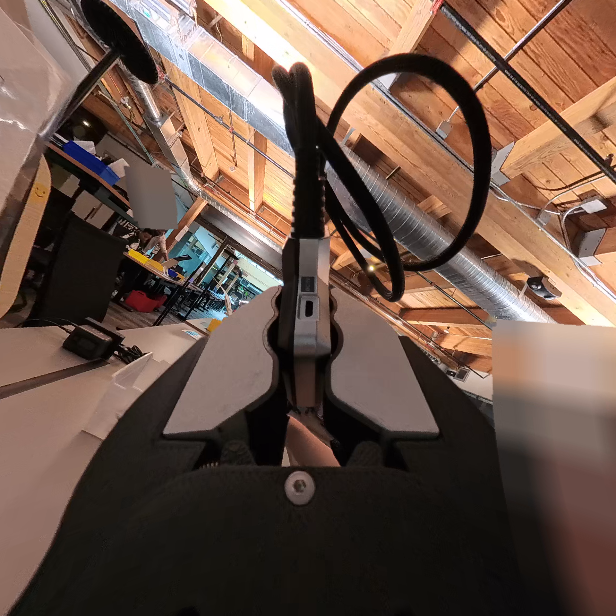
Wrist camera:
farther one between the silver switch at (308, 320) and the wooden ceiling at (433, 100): wooden ceiling
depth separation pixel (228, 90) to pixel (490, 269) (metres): 0.4
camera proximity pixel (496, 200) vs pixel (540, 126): pixel (540, 126)
